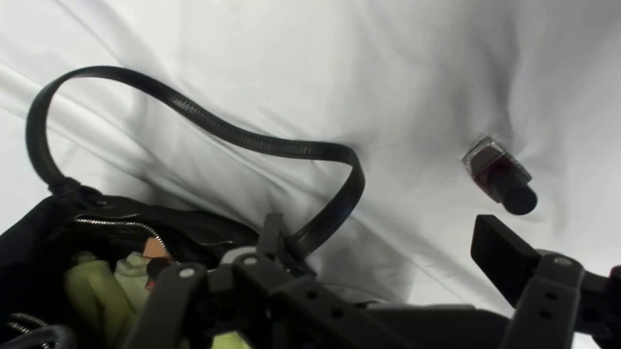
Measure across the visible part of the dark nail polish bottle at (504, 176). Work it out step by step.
Physical span ≈ 2.9 cm
Opposite edges: (486, 194), (519, 162)
Apparent span = √((519 − 486)² + (194 − 162)²) = 46 px
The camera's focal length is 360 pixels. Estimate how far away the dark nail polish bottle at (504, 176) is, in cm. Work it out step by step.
Distance from the camera = focal length × physical span / apparent span = 360 × 2.9 / 46 = 22.7 cm
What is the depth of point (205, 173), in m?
0.32
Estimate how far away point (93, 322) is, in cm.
31.4
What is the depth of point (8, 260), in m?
0.24
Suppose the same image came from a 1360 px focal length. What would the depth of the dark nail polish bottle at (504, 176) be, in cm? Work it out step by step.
Distance from the camera = focal length × physical span / apparent span = 1360 × 2.9 / 46 = 85.7 cm
